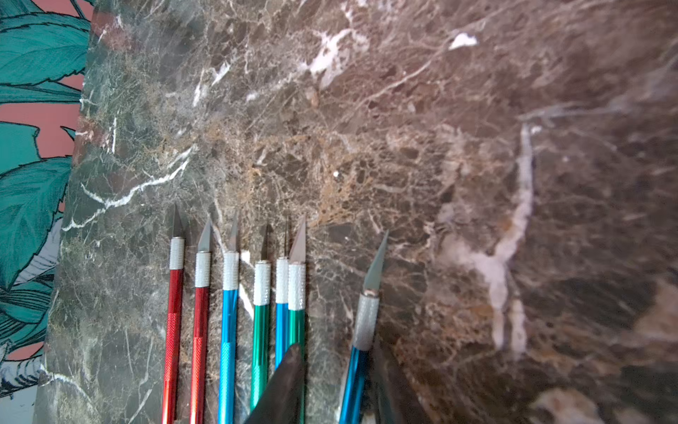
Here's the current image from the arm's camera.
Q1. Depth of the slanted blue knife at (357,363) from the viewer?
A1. 9.7 cm

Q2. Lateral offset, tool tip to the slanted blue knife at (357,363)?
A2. 0.9 cm right

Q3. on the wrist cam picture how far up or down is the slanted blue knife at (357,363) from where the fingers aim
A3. 0.5 cm down

